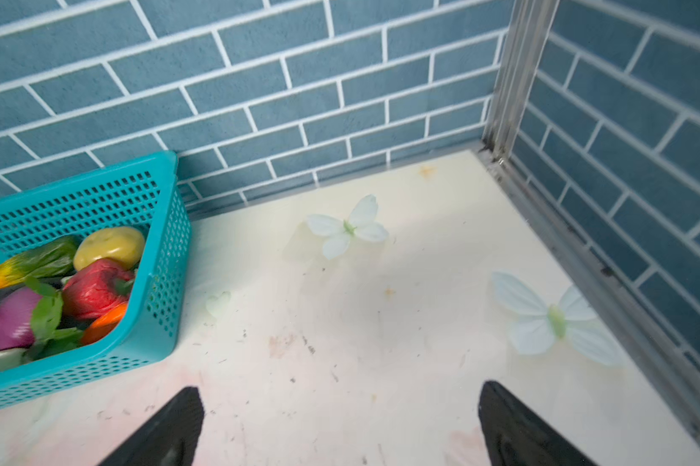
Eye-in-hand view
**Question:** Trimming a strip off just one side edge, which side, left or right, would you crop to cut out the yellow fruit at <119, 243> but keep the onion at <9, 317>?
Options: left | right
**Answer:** right

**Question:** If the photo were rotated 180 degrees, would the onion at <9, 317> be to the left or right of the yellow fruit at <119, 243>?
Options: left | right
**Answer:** right

